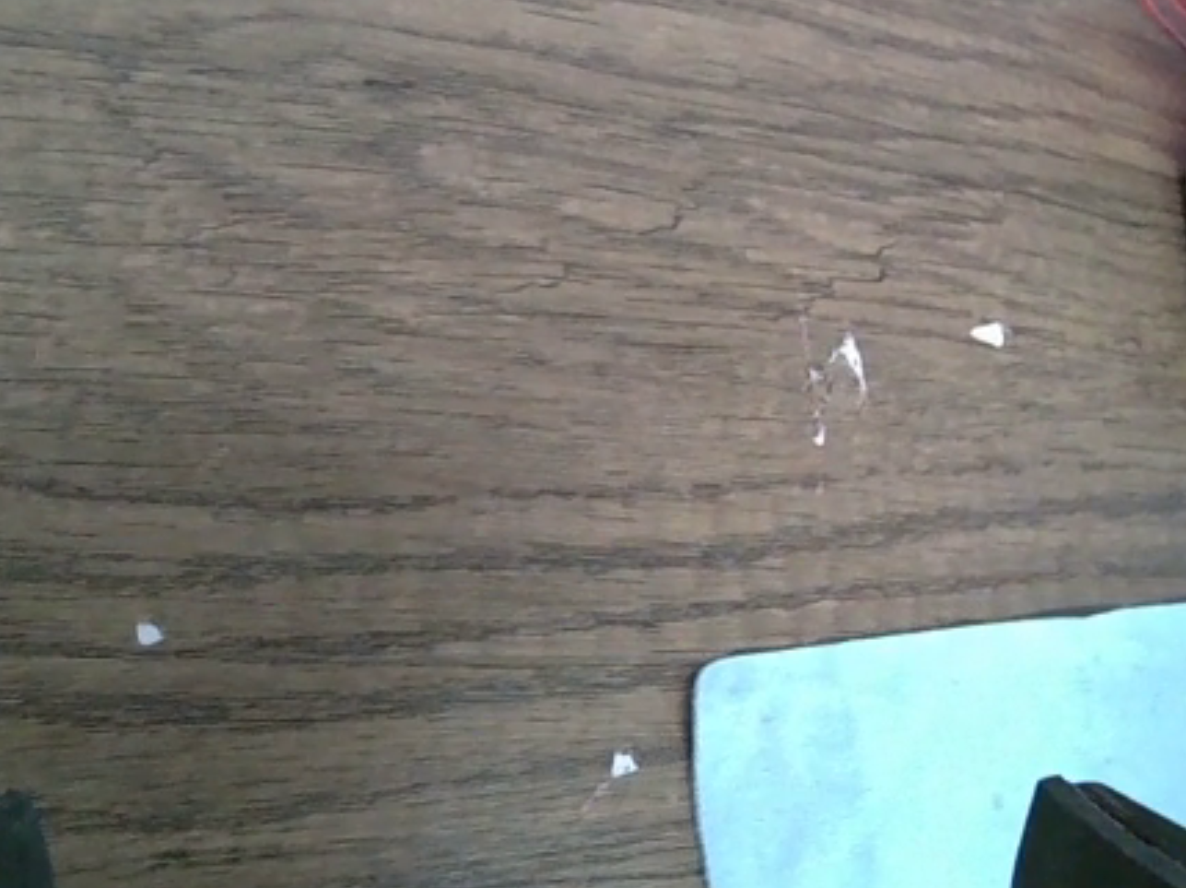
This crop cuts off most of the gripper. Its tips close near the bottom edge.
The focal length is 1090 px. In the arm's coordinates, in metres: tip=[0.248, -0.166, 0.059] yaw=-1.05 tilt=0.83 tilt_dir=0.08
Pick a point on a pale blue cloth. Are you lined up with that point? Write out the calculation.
Pale blue cloth: pixel (863, 767)
Spot straight below the gripper: (369, 832)
Error right in the picture ≈ 0.082 m
Error up in the picture ≈ 0.007 m
Picture right, in the arm's axes = (cos(yaw), sin(yaw)) = (cos(-1.05), sin(-1.05)) = (0.498, -0.867)
Picture up, in the arm's axes = (-sin(yaw), cos(yaw)) = (0.867, 0.498)
Move = error right * picture right + error up * picture up = 0.082 * (0.498, -0.867) + 0.007 * (0.867, 0.498) = (0.047, -0.068) m
Target = tip + move = (0.248, -0.166) + (0.047, -0.068) = (0.295, -0.234) m
Distance to move = sqrt(0.047^2 + (-0.068)^2) = 0.083 m
Lined up (within 0.02 m)? 0.083 >= 0.02, so no
